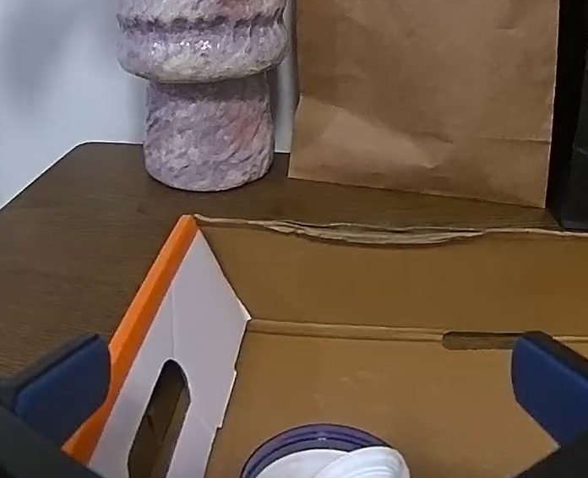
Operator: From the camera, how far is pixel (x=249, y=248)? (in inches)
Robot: Around 12.9in.
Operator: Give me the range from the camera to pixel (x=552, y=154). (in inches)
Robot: I'd say 18.7in.
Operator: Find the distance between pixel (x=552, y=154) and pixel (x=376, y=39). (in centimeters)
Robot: About 17.0cm apart.
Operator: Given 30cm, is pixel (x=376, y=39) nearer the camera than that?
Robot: No.
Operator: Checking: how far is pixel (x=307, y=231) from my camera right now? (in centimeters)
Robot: Looks like 31.9cm.
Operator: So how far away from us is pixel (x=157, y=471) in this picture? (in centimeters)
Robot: Maybe 22.6cm.
